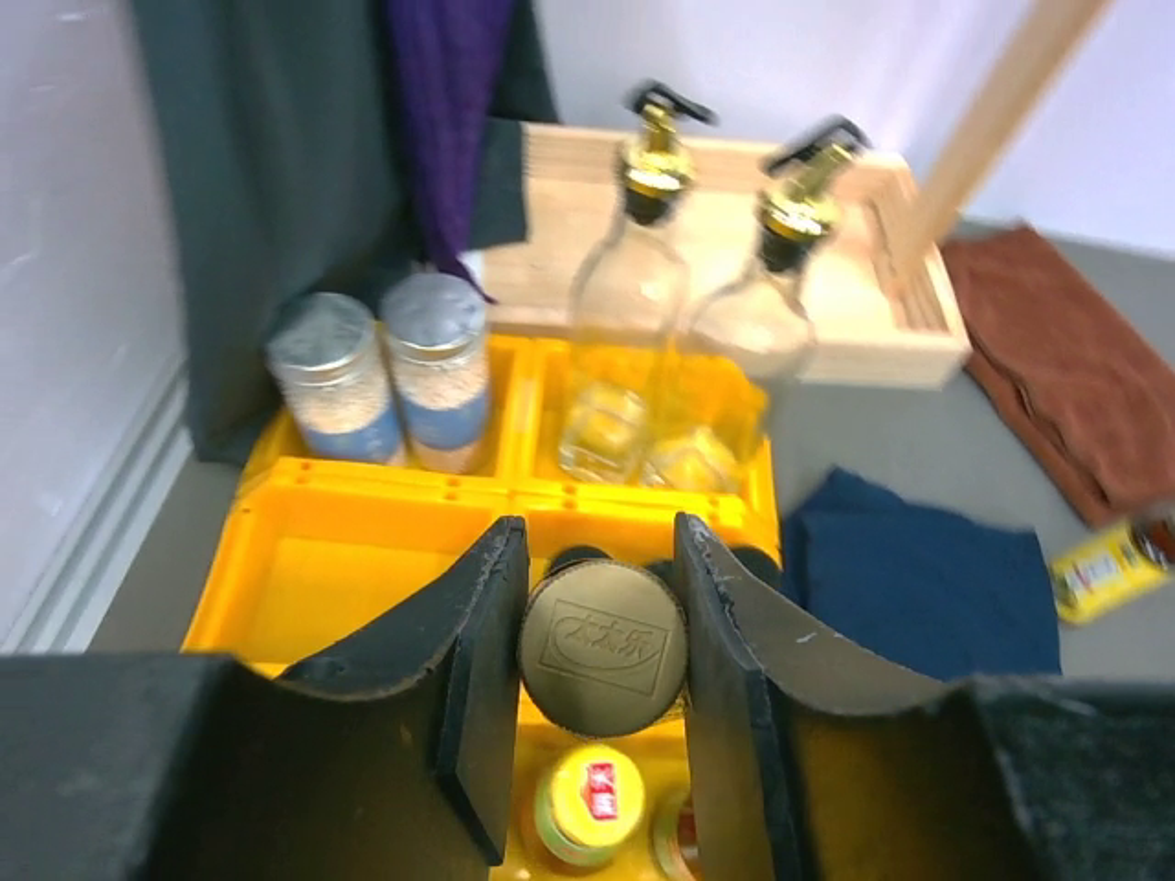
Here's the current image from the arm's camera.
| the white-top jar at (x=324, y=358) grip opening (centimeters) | 5.6 |
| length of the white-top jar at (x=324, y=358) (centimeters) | 10.2 |
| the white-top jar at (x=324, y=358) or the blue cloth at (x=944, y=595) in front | white-top jar |
